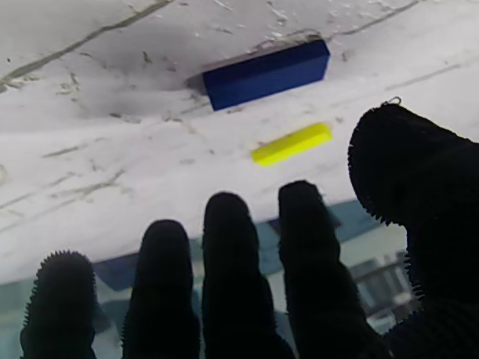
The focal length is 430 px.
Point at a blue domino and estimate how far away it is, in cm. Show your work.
Location: (266, 73)
Endpoints: (205, 93), (330, 56)
Apparent size = √((330 − 205)² + (93 − 56)²) = 130 px
Actual size ≈ 4.4 cm
Distance from the camera = focal length × actual size ÷ apparent size = 430 × 4.4 ÷ 130 = 14.6 cm
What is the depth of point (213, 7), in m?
0.112
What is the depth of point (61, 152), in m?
0.168
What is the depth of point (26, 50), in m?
0.107
